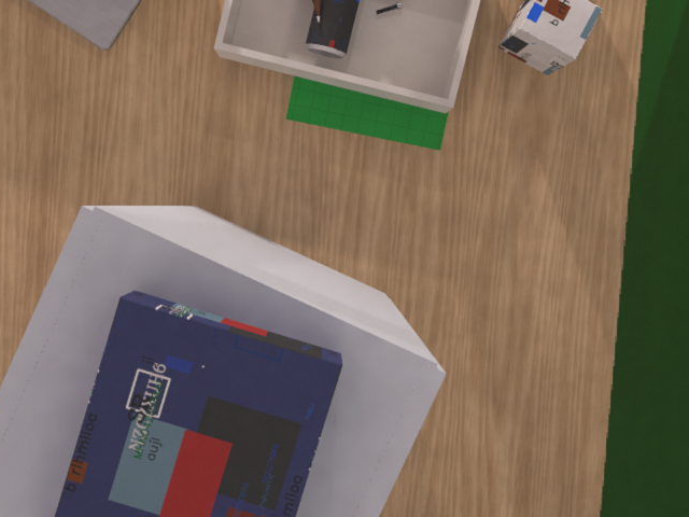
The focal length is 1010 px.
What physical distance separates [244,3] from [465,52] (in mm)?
291

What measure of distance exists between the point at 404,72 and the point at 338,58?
86 millimetres

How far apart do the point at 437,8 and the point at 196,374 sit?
30.38 inches

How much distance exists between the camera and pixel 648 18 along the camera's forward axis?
1.817 meters

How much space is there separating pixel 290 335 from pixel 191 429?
0.333ft

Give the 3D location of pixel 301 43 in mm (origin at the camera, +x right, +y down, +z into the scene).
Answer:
(-55, -276, 1291)

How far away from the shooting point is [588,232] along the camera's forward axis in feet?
4.323

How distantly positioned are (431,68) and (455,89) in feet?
0.274

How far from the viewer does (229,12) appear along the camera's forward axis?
1217mm

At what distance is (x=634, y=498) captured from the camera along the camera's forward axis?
170.1 cm

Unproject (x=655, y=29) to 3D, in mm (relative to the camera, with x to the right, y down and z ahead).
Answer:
(545, -402, 1776)

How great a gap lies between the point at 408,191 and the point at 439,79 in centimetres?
14.9

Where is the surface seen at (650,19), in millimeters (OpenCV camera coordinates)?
(546, -425, 1804)

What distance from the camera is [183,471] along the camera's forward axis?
0.672m

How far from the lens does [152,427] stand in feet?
2.198

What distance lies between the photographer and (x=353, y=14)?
1252 mm

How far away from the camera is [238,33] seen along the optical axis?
1.288 metres

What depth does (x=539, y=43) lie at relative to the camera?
1176 millimetres
